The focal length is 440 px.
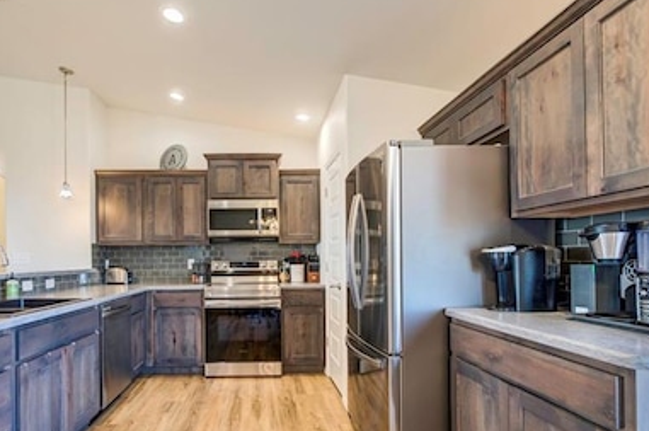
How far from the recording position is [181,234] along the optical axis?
458cm

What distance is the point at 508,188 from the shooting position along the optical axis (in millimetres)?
2343

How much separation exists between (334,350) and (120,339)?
1.83 metres

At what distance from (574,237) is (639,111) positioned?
36.0 inches

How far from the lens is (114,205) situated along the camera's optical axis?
454 cm

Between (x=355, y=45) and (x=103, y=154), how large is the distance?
327 cm

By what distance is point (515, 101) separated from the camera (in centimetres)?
228

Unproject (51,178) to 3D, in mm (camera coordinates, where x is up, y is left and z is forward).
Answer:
(389, 2844, 4255)

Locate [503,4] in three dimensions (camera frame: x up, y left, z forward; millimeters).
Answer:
(1051, -873, 2472)

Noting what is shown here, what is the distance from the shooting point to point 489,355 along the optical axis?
1.86 meters

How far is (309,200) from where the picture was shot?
190 inches

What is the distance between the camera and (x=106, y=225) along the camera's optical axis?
14.8 feet

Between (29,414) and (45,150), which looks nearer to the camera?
(29,414)

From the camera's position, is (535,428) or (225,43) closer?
(535,428)

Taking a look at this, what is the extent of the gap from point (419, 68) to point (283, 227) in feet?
7.06

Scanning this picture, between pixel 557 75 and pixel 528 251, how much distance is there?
73cm

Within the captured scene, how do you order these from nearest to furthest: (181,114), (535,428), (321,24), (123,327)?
(535,428), (321,24), (123,327), (181,114)

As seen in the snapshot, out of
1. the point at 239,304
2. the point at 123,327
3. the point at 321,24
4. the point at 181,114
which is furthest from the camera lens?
the point at 181,114

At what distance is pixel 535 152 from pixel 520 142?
13cm

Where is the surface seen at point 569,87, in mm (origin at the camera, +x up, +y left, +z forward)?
(487, -938, 1925)

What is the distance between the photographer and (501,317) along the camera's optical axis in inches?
74.6

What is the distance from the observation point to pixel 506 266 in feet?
6.95

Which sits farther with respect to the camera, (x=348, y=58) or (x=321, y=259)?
(x=321, y=259)
